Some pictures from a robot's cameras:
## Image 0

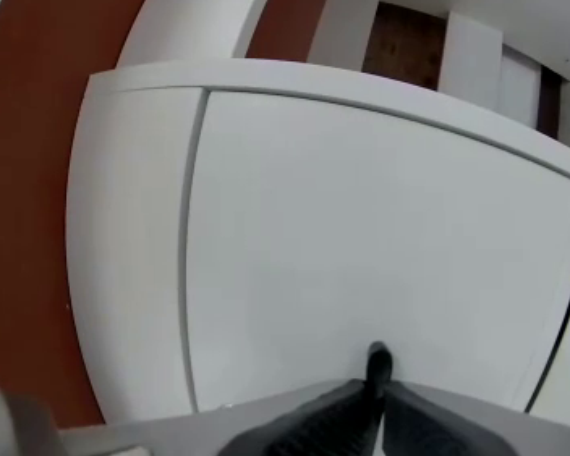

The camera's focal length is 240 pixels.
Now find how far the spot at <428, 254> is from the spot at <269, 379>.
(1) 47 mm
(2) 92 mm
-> (2) 92 mm
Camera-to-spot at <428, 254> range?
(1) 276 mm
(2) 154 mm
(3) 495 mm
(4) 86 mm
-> (4) 86 mm
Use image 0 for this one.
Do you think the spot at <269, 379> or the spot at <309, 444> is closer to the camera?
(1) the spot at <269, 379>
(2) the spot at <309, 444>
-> (2) the spot at <309, 444>
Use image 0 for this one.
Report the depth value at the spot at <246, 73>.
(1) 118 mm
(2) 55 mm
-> (1) 118 mm
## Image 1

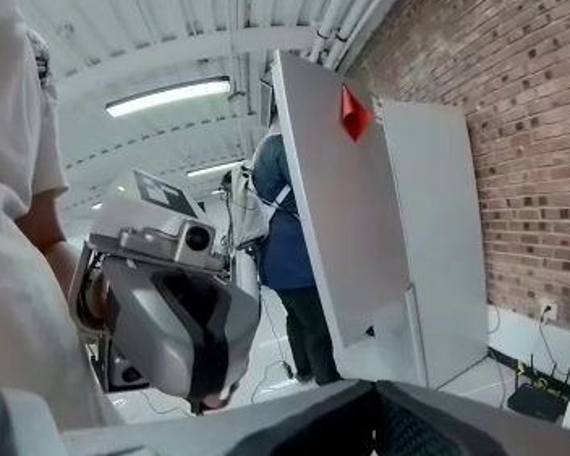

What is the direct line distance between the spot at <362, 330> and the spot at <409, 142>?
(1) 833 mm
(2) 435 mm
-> (1) 833 mm
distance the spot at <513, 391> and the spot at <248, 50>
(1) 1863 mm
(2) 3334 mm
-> (2) 3334 mm
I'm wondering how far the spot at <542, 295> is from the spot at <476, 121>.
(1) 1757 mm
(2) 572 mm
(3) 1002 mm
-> (3) 1002 mm
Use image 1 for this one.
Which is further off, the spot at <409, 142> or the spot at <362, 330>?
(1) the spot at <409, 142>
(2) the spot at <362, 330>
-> (1) the spot at <409, 142>
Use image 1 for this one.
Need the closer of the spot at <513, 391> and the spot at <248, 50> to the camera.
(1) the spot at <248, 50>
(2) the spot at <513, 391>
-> (2) the spot at <513, 391>
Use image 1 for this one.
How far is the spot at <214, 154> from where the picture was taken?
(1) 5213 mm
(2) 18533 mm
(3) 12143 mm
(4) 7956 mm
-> (1) 5213 mm
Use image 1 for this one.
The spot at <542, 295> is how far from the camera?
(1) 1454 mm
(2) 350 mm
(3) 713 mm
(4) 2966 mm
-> (3) 713 mm
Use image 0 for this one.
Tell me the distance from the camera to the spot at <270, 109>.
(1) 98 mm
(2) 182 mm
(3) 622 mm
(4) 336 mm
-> (1) 98 mm
